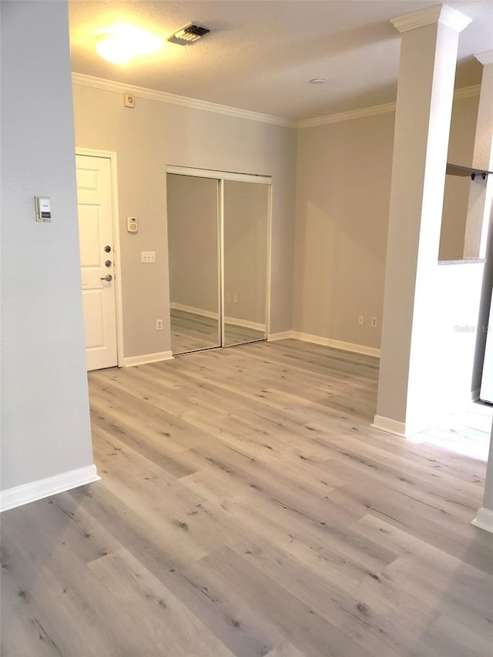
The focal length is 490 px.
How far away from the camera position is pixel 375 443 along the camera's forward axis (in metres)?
3.24

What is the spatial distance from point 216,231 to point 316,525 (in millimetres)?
3947

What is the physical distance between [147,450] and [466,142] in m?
3.97

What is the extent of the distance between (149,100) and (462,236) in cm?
332

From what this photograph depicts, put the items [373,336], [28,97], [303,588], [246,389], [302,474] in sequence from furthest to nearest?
1. [373,336]
2. [246,389]
3. [302,474]
4. [28,97]
5. [303,588]

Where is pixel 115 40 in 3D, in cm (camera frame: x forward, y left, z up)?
(335, 90, 198)

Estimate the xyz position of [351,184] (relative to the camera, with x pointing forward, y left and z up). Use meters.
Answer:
(5.62, -1.21, 1.66)

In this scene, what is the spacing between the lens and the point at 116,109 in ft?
15.1

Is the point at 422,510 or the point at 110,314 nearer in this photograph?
the point at 422,510

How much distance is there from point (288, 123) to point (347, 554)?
5211 millimetres

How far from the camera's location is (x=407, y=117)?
3.10 metres

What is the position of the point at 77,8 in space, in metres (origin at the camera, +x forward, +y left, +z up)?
(2.99, 1.04, 1.96)

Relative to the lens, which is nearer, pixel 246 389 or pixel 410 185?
pixel 410 185

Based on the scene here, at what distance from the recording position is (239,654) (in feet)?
5.26

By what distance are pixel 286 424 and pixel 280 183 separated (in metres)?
3.55

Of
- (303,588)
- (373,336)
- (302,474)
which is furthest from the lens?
(373,336)

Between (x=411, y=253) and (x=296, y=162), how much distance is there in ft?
11.4

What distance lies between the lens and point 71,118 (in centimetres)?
239

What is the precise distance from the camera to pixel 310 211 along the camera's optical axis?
611cm

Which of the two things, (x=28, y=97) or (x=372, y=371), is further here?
(x=372, y=371)

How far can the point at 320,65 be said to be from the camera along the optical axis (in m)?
3.93

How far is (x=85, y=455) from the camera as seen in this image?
2678mm

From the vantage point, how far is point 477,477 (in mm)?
2811
